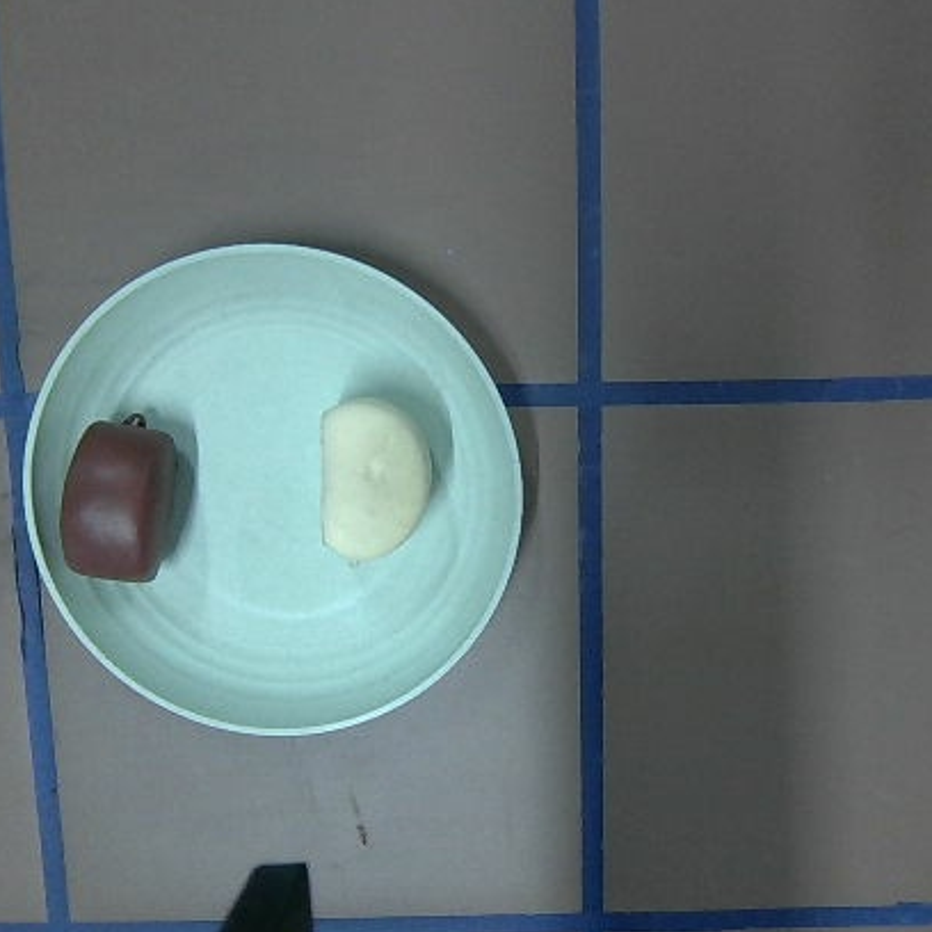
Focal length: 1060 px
Query: the depth at the plate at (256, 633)?
Result: 458 millimeters.
Query: What side-to-side motion aligns the claw with the plate?
Result: Left 138 millimeters.
